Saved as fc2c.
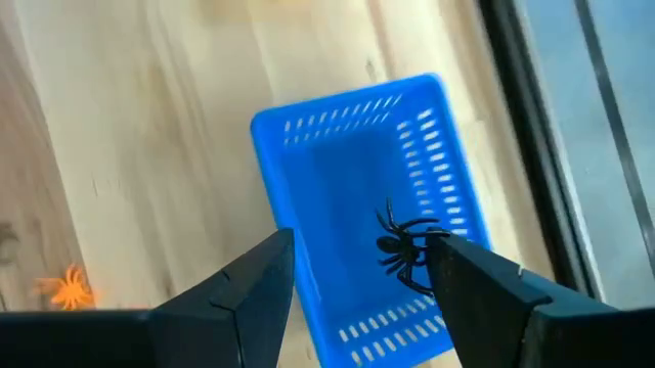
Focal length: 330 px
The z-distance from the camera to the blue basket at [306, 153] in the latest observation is 9.0 inches.
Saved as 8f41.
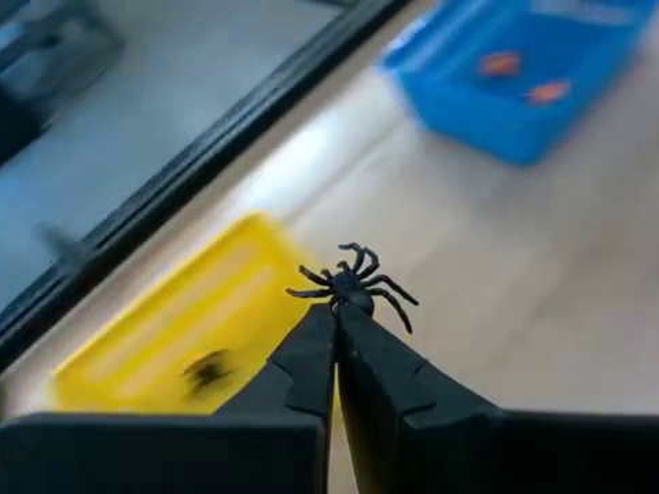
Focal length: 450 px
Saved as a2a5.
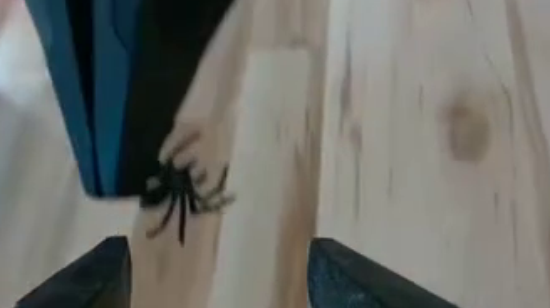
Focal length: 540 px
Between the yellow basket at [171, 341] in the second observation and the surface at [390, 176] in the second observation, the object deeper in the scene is the surface at [390, 176] in the second observation.
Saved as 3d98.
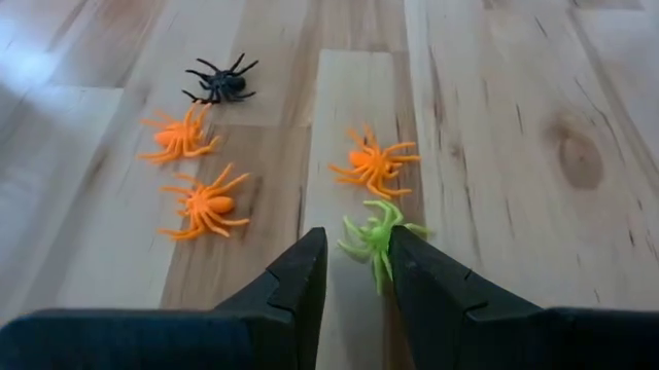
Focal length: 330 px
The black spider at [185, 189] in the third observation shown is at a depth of 5.6 inches.
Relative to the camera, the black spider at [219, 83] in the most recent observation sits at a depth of 5.9 inches.
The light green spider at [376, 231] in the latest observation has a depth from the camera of 4.6 inches.
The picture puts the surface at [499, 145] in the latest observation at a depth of 5.4 inches.
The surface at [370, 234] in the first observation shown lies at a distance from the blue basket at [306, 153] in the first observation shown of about 2.9 inches.
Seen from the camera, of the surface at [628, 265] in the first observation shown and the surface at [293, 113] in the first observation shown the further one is the surface at [628, 265] in the first observation shown.
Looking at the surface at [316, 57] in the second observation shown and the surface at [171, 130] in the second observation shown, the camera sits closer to the surface at [316, 57] in the second observation shown.
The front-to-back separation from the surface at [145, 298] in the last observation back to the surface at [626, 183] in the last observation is 0.9 inches.
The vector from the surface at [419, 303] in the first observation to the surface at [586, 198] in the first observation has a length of 59.1 inches.
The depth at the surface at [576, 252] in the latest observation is 4.6 inches.
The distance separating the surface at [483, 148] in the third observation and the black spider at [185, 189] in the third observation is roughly 6.6 inches.
